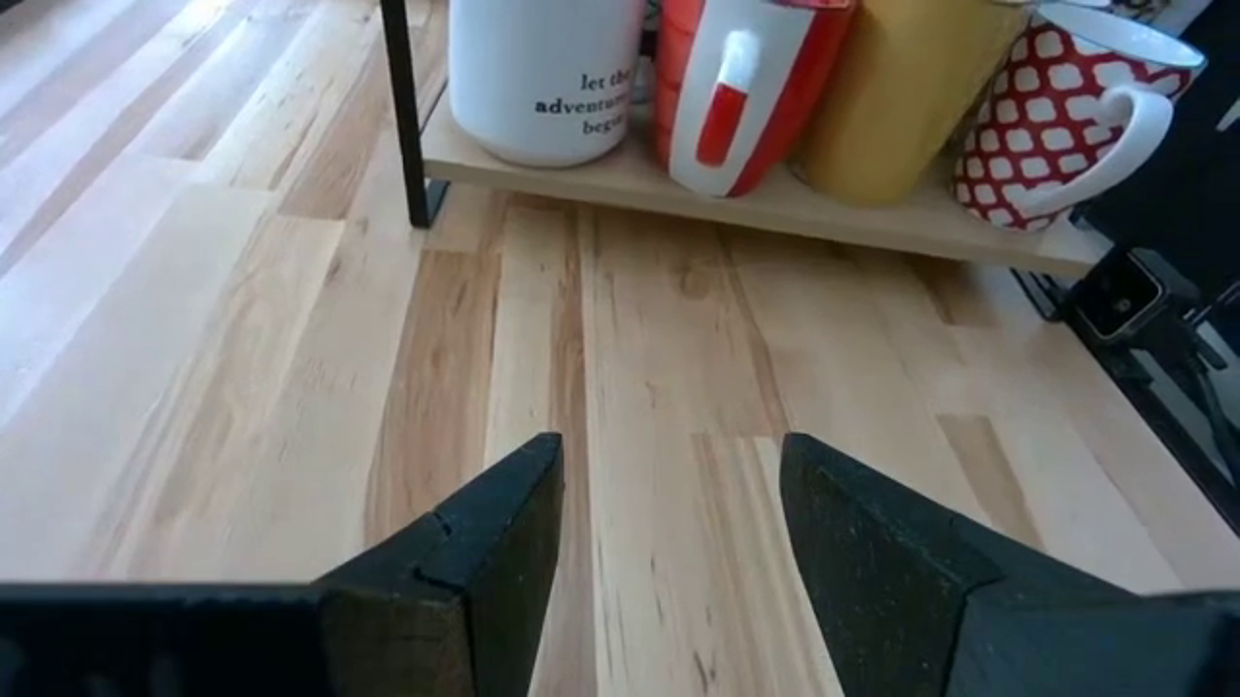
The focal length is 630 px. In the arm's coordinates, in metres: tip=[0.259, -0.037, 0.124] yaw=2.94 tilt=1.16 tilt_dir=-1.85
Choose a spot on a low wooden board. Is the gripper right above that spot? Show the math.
Low wooden board: at (775, 204)
Where the gripper would land: below the picture
Error right in the picture ≈ 0.091 m
Error up in the picture ≈ 0.251 m
Picture right, in the arm's axes = (cos(yaw), sin(yaw)) = (cos(2.94), sin(2.94)) = (-0.980, 0.200)
Picture up, in the arm's axes = (-sin(yaw), cos(yaw)) = (-0.200, -0.980)
Move = error right · picture right + error up · picture up = 0.091 · (-0.980, 0.200) + 0.251 · (-0.200, -0.980) = (-0.139, -0.228) m
Target = tip + move = (0.259, -0.037) + (-0.139, -0.228) = (0.120, -0.265) m
Distance to move = √((-0.139)² + (-0.228)²) = 0.267 m
Lined up (within 0.02 m)? 0.267 ≥ 0.02, so no
